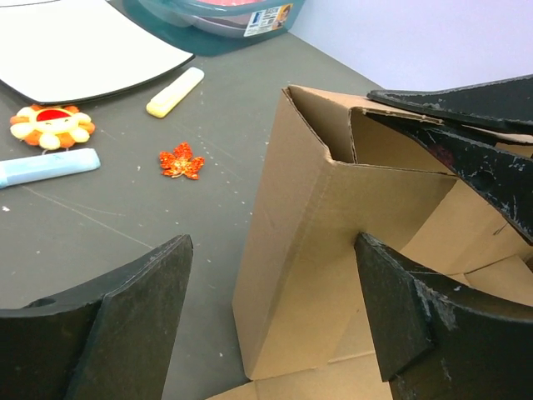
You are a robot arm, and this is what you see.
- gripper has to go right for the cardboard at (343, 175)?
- Yes.
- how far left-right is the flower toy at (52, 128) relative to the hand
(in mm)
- Left: 209 mm.
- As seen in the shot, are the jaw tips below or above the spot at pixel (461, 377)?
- Above.
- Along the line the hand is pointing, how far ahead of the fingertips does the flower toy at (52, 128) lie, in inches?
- 6.5 in.
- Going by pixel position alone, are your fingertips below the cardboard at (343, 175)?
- Yes.
